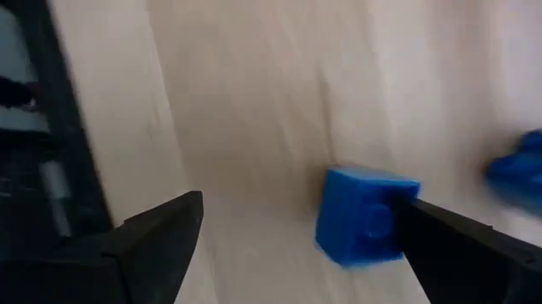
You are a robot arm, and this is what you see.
- closest to cam between the block at (366, 211) and the spot at pixel (76, 165)?
- the block at (366, 211)
- How much more distant than the spot at pixel (177, 287) is the spot at pixel (307, 82)?
- about 38 mm
- What's the straight distance from the block at (366, 211) over to the spot at pixel (307, 82)?
- about 59 mm
- Find the distance between the spot at pixel (216, 39) and the camera.
- about 123 mm
- Checking: how far is the spot at pixel (107, 127) from my camera right now?
- about 135 mm
